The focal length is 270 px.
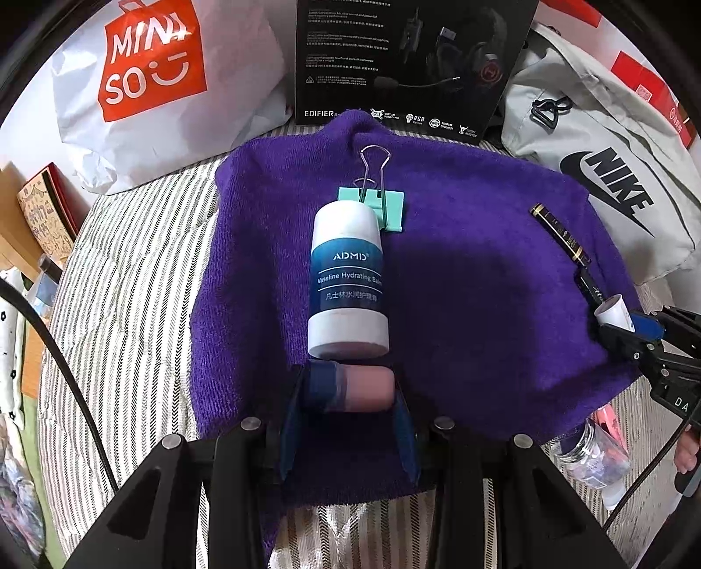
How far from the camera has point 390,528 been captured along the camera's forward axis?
3.98 inches

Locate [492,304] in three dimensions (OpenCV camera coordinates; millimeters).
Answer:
(93, 1, 154)

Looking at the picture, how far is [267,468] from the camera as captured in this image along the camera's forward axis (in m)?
0.063

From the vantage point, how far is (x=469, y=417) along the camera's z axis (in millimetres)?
123

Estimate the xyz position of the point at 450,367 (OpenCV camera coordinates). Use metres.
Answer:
(0.056, 0.035, 0.135)

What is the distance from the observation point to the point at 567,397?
5.05 inches

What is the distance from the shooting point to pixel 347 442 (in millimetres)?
115

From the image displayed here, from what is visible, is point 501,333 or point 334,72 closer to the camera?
point 501,333

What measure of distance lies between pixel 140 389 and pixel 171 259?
9.0cm

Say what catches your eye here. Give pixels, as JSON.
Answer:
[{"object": "mint binder clip", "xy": [377, 205]}]

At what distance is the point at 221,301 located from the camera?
0.108 meters

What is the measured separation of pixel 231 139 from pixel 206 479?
24.3 cm

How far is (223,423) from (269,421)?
0.020 m

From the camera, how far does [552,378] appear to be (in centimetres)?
13.5

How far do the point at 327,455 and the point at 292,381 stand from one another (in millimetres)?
45

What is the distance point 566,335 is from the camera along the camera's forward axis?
5.89 inches

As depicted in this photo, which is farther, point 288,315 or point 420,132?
point 420,132

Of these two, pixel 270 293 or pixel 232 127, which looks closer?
pixel 270 293
